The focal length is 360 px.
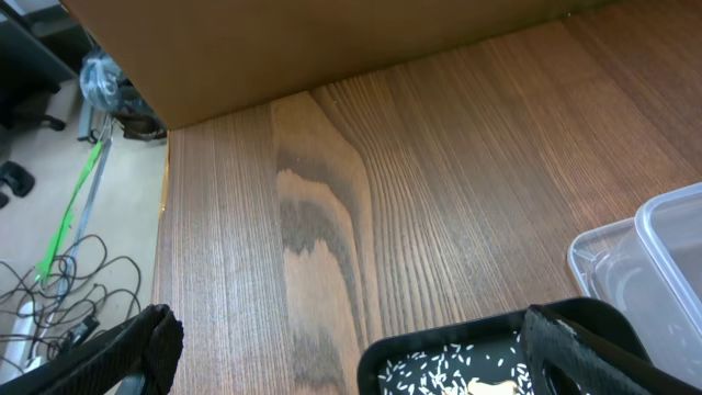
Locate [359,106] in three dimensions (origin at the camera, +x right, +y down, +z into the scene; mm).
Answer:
(8, -109, 426)

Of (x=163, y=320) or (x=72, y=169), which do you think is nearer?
(x=163, y=320)

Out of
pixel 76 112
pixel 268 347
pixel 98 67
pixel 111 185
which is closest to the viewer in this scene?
pixel 268 347

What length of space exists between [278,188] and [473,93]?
24.4 centimetres

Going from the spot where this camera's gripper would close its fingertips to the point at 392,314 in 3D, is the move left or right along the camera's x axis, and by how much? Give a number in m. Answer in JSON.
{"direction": "right", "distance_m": 0.035}

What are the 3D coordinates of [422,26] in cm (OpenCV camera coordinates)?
(8.2, -19.9, 41.3)

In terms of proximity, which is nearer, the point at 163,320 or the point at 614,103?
the point at 163,320

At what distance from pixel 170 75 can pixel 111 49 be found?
58 mm

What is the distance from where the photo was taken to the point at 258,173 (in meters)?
0.408

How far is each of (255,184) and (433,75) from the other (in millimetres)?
248

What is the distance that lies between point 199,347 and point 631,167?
1.414 ft

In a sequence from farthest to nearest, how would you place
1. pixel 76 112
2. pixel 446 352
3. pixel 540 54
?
1. pixel 76 112
2. pixel 540 54
3. pixel 446 352

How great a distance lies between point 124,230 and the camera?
138.6 centimetres

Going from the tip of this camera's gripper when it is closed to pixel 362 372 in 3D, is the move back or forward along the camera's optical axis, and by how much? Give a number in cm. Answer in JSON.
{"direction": "forward", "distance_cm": 16.0}

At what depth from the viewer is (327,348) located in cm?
30.2

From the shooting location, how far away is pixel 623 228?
0.972 feet

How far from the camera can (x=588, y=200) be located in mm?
318

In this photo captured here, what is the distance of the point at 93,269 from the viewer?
4.363 feet

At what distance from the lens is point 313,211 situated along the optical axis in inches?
14.56

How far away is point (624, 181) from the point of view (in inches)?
12.60

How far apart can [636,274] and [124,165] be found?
179.5 cm

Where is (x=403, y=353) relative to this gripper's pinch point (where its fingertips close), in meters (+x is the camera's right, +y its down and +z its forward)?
(0.041, 0.089, 0.184)

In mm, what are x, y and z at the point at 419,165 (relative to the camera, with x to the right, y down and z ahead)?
(70, -34, 371)

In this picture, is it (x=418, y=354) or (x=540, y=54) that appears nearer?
(x=418, y=354)

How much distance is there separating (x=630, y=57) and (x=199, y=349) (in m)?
0.534

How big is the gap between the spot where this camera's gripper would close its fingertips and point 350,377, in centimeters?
22.3

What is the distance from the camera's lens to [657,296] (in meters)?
0.269
